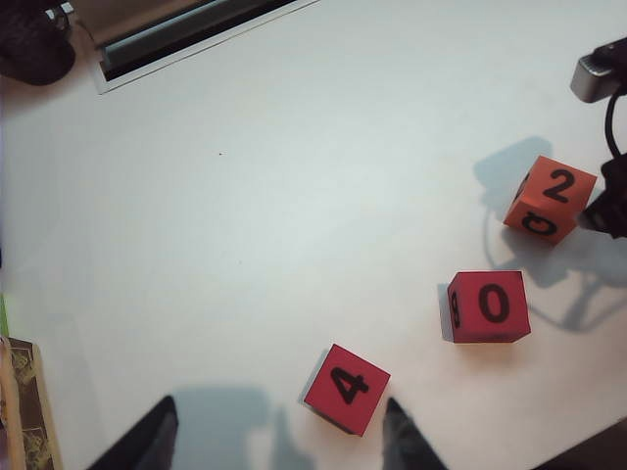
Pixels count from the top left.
**From the camera, which is not to the right of the other, the orange block @ (554, 191) or the red block @ (345, 392)?**
The red block.

**Which horizontal direction in the image must a gripper holding the orange block @ (554, 191) go to deliver it to the red block @ (345, 392), right or left?**
Left.

